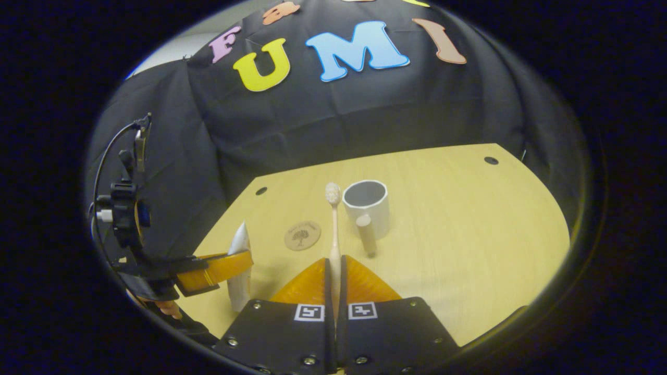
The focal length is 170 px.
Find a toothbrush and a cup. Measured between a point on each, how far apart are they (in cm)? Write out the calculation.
Toothbrush: at (332, 190), depth ≈ 17.0 cm
Cup: at (365, 194), depth ≈ 31.5 cm
Difference in the image plane ≈ 6.1 cm
Depth difference = 31.5 − 17.0 = 14.5 cm
Straight-line distance = √(difference in the image plane² + depth difference²) = √(6.1² + 14.5²) = 15.7 cm
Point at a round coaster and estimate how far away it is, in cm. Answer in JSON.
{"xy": [302, 236], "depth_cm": 35.2}
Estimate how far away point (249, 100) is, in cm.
64.6
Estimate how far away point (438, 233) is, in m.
0.256
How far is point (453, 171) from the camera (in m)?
0.389
